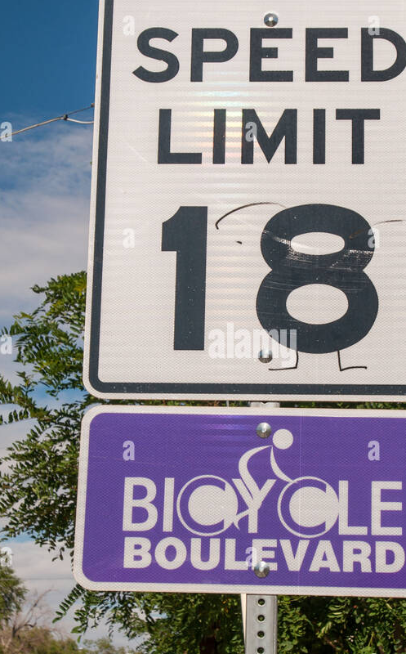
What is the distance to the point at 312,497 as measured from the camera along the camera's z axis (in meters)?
1.63

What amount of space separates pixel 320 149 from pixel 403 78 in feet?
0.73

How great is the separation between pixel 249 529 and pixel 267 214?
0.58 m

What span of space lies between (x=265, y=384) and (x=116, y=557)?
1.28ft

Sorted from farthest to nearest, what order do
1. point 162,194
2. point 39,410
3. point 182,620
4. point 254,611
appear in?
point 39,410 > point 182,620 > point 162,194 > point 254,611

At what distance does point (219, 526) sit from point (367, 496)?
0.25 meters

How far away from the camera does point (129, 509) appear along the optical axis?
65.0 inches

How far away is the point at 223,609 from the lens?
3.77 metres

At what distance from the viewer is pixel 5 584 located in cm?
4794

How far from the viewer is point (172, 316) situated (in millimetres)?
1805

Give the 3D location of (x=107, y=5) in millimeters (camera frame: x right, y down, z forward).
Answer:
(-191, -644, 2030)

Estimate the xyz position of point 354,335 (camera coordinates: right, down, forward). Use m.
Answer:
(0.27, 0.02, 1.74)

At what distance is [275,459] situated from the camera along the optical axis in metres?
1.65

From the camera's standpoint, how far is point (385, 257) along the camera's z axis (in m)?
1.78

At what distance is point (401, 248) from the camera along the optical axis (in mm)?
1790

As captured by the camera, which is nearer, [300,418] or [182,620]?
[300,418]

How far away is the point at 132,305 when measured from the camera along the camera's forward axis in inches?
71.9

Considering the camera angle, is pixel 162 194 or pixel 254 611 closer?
pixel 254 611

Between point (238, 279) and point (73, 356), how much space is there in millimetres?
3210

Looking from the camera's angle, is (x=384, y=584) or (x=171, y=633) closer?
(x=384, y=584)

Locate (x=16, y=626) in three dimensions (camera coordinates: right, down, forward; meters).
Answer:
(-14.15, 22.73, 74.38)

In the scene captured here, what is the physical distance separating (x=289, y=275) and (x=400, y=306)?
0.68 feet

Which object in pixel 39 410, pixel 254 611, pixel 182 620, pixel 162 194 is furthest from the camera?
pixel 39 410
